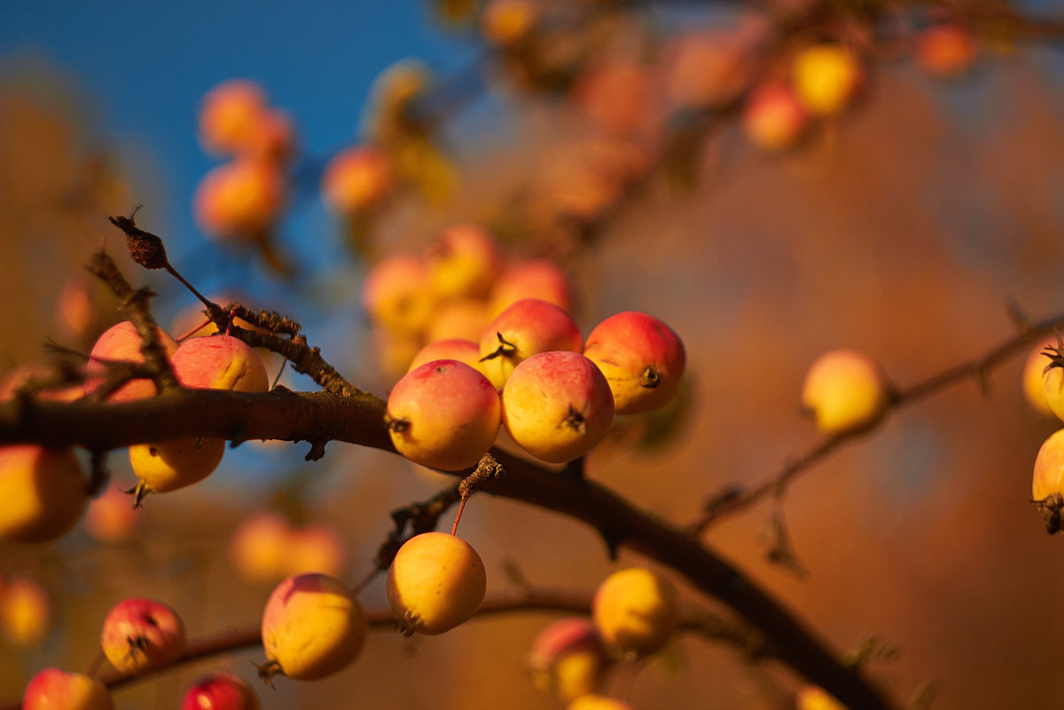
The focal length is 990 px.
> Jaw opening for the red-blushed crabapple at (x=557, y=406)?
I'd put it at 26 mm.
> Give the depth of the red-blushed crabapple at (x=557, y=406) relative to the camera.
It's about 225 mm away.
